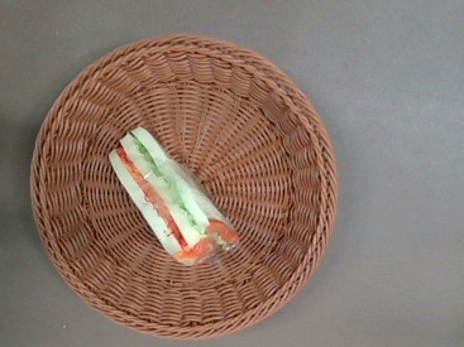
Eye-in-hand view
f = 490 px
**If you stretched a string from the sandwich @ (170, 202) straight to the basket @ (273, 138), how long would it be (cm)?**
14.0

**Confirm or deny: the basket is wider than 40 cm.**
no

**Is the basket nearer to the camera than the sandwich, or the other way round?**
sandwich

